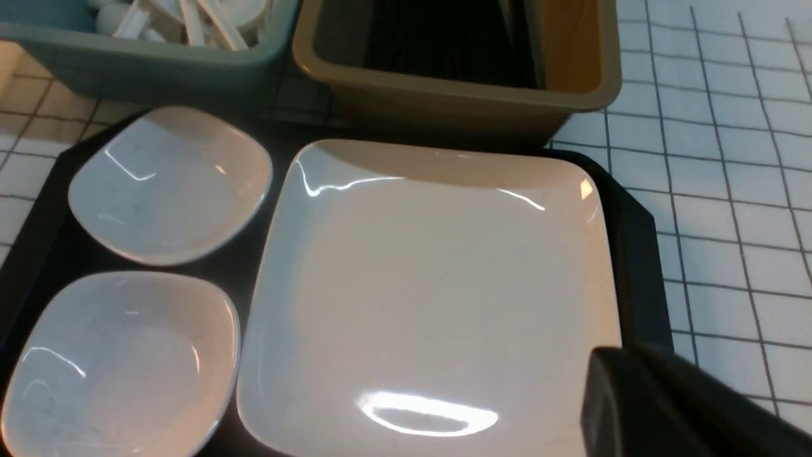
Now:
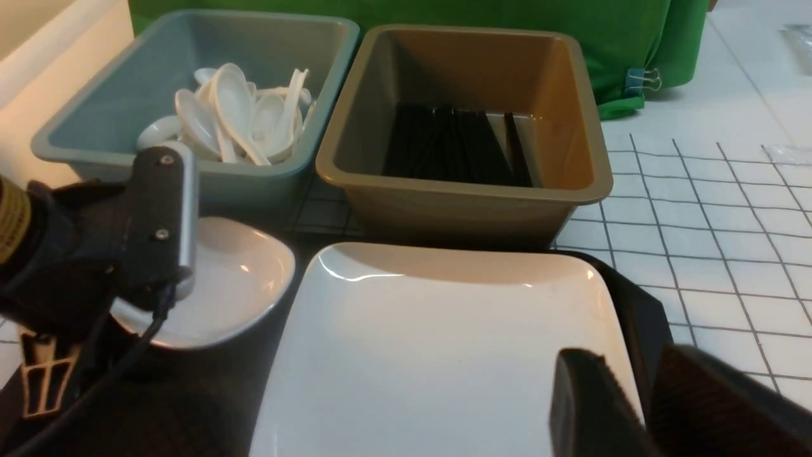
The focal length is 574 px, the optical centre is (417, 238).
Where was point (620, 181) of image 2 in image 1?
[627, 62]
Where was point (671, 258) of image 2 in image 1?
[669, 157]
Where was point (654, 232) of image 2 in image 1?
[655, 127]
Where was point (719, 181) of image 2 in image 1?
[732, 63]
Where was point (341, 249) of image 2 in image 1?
[323, 147]
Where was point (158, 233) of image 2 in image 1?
moved
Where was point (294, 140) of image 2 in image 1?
[266, 5]
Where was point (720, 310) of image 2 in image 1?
[710, 218]
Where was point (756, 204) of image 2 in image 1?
[767, 94]
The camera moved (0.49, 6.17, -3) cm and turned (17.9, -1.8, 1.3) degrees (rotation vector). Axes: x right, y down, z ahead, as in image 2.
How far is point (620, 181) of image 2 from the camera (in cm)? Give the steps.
Same point in image 1: (627, 62)
Lens distortion: small
Corrected for the turn = (627, 62) rotated by (-17.9, 1.8, -1.3) degrees = (636, 241)
Shift in y = 241 − 181 = 60 px
Pixels from centre = 241 − 238 = 3 px
Depth = (focal length × move down − pixels from centre × move ahead) ÷ shift = (574 × 6.17 − 3 × (-3)) ÷ 60 = (3541.58 − (-9)) ÷ 60 = 3550.58 ÷ 60 = 59.2 cm
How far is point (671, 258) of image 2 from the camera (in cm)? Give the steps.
Same point in image 1: (669, 157)
Lens distortion: small
Corrected for the turn = (669, 157) rotated by (-17.9, 1.8, -1.3) degrees = (692, 332)
Shift in y = 332 − 258 = 74 px
Pixels from centre = 332 − 238 = 94 px
Depth = (focal length × move down − pixels from centre × move ahead) ÷ shift = (574 × 6.17 − 94 × (-3)) ÷ 74 = (3541.58 − (-282)) ÷ 74 = 3823.58 ÷ 74 = 51.7 cm
